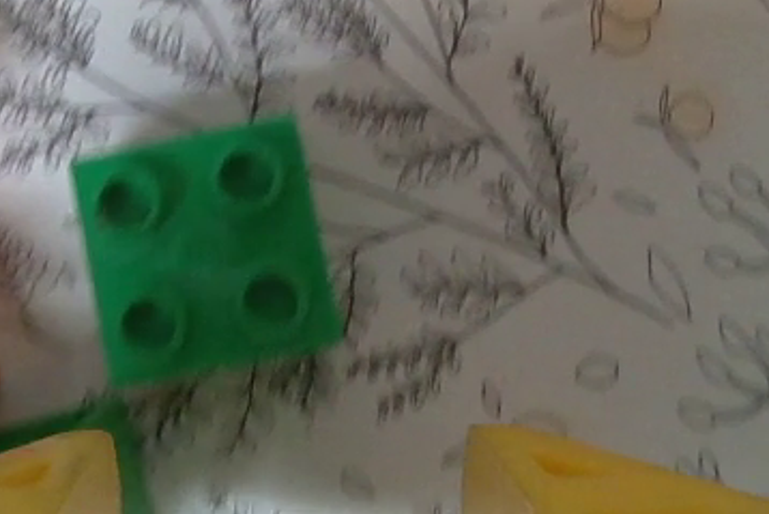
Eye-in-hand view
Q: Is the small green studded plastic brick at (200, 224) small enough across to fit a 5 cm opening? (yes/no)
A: Yes
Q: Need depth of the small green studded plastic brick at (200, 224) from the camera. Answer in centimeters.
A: It's roughly 11.1 cm from the lens.
